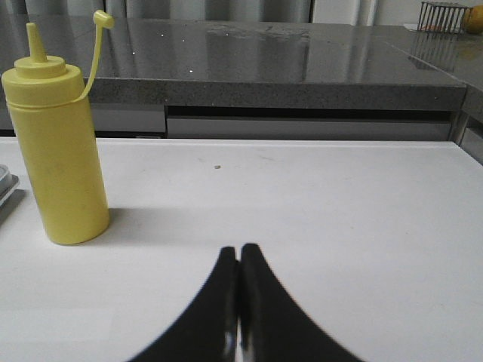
the yellow bottle near (46,93) side-to-side offset:
left: 16cm
